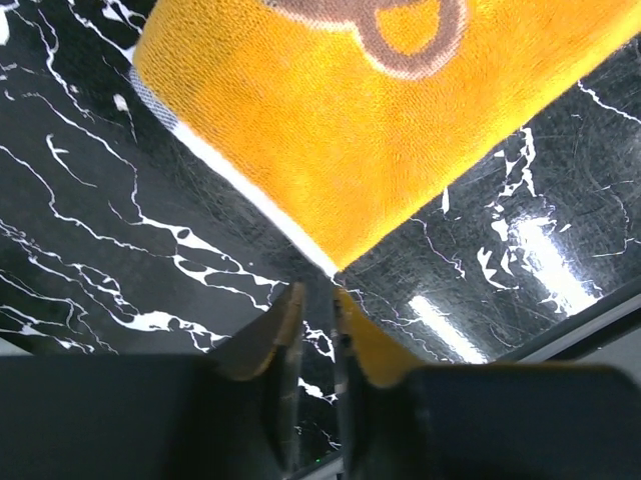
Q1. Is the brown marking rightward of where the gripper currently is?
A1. Yes

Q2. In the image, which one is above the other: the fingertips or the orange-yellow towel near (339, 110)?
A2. The orange-yellow towel near (339, 110)

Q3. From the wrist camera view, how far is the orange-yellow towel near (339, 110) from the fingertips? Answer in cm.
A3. 7.1

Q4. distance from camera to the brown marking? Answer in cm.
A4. 13.6

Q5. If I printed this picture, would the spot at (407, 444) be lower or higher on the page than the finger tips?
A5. Lower

